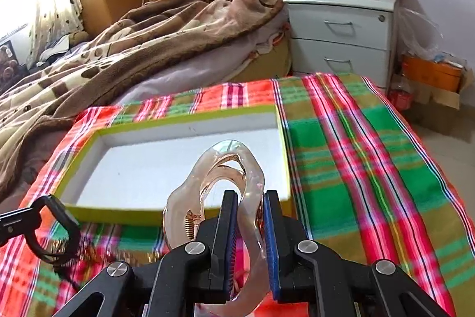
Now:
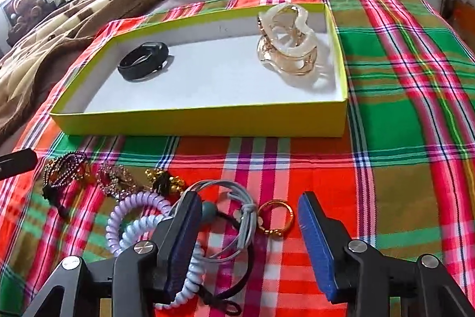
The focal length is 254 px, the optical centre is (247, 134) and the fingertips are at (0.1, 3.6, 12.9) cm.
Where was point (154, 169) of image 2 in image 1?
[153, 252]
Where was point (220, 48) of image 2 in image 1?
[190, 147]
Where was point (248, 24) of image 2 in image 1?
[212, 126]
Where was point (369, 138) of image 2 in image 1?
[312, 217]
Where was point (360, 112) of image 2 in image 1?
[305, 198]
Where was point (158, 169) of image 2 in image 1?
[155, 252]
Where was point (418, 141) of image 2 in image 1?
[350, 213]
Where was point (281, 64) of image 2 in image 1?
[240, 166]
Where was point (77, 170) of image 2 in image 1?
[84, 251]
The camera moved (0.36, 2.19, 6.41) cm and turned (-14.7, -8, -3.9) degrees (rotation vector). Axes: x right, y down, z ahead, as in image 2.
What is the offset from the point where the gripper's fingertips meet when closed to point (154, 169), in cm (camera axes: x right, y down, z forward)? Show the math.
In image 1: (153, 252)
Lens distortion: too large to triangulate
Estimated depth ≈ 16.9 cm
Right of the camera ≈ -6.5 cm
Down from the camera ≈ 2.4 cm
From the fingertips = (right, down, depth) − fingertips = (-6.5, 2.4, 16.9) − (0.1, 3.6, 12.9) = (-6.6, -1.2, 4.0) cm
If I closed now, would that point be between the fingertips? no
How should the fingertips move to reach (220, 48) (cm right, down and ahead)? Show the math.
In image 1: (190, 147)
Lens distortion: too large to triangulate
Estimated depth ≈ 25.9 cm
Right of the camera ≈ -2.9 cm
Down from the camera ≈ -9.2 cm
From the fingertips = (right, down, depth) − fingertips = (-2.9, -9.2, 25.9) − (0.1, 3.6, 12.9) = (-3.0, -12.8, 13.0) cm
If I closed now, would that point be between the fingertips? no
